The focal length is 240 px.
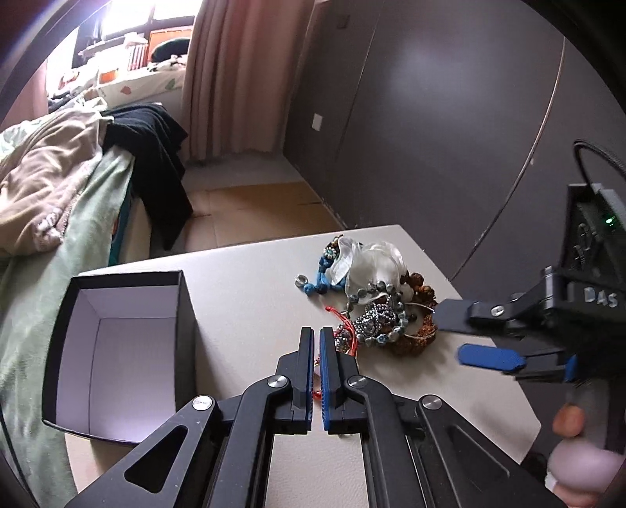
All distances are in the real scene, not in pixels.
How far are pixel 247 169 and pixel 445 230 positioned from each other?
3.897 feet

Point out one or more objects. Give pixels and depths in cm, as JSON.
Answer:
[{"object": "open black box", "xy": [117, 351], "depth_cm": 14.1}]

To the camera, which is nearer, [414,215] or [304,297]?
[304,297]

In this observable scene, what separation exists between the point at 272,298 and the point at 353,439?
141mm

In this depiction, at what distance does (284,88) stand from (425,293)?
1477 millimetres

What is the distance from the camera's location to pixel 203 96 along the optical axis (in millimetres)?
960

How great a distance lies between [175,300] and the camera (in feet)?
0.53

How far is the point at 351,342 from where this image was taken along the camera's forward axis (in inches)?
7.61

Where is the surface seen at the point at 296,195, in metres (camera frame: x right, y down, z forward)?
(-0.097, -0.402, 1.216)

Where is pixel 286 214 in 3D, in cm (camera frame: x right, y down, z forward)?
(-12.8, -26.2, 108.1)

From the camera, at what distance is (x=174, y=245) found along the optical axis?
0.82 meters

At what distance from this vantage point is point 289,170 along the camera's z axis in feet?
4.63

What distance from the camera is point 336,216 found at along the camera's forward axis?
3.711ft

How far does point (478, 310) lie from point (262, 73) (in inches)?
60.45

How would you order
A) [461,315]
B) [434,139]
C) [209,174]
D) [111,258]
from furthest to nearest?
[209,174]
[434,139]
[111,258]
[461,315]

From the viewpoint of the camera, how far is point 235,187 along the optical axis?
1171mm

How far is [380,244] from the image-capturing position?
0.791 ft

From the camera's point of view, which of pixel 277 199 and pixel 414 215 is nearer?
pixel 414 215
